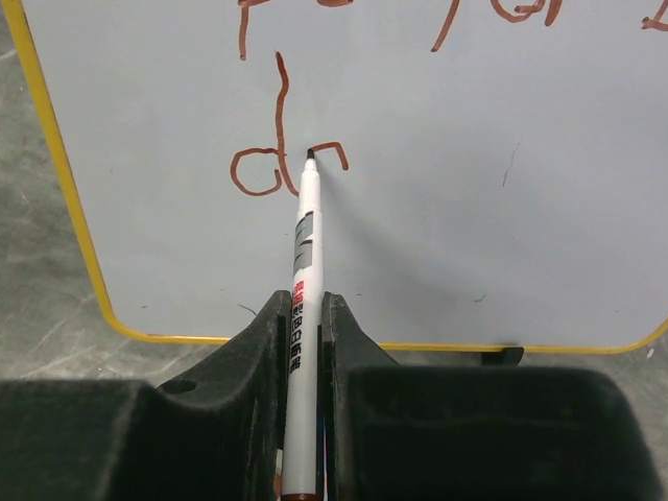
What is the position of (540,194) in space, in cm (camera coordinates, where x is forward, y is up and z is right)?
(21.1, 2.6, 9.6)

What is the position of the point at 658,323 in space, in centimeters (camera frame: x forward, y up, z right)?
(28.9, -4.6, 20.7)

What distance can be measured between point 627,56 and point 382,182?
103mm

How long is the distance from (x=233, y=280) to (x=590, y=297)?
0.677 ft

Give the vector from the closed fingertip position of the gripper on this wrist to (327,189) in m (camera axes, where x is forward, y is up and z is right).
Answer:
(0.053, 0.045, 0.004)

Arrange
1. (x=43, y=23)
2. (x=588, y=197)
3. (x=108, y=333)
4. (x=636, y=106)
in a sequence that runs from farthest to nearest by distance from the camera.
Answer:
(x=108, y=333), (x=588, y=197), (x=636, y=106), (x=43, y=23)

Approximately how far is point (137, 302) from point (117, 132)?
4.10 inches

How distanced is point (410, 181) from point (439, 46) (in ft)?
0.191

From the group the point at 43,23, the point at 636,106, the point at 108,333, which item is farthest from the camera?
the point at 108,333

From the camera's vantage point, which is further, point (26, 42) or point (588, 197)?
point (588, 197)

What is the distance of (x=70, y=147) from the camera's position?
7.07 inches

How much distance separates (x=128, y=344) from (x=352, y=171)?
19.1 cm

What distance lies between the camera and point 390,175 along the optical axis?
199 millimetres

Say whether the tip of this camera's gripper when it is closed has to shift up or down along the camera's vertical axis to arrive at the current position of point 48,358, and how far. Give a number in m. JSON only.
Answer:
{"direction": "down", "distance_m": 0.049}

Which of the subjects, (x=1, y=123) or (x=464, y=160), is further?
(x=1, y=123)

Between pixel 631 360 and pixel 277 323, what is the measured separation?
13.49 inches

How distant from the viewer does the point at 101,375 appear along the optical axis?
0.281m

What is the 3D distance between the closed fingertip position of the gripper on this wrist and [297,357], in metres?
0.032

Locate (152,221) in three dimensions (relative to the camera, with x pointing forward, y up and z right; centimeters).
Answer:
(20.8, 1.3, -8.4)

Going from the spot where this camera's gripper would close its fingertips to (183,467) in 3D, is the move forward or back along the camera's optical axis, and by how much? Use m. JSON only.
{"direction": "back", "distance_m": 0.101}

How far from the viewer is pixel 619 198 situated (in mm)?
216

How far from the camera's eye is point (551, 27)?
0.523ft

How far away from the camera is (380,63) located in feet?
0.540

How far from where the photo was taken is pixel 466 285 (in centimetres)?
25.3

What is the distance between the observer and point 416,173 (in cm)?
20.0

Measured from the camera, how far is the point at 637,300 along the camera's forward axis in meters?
0.270

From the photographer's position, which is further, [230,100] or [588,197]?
[588,197]
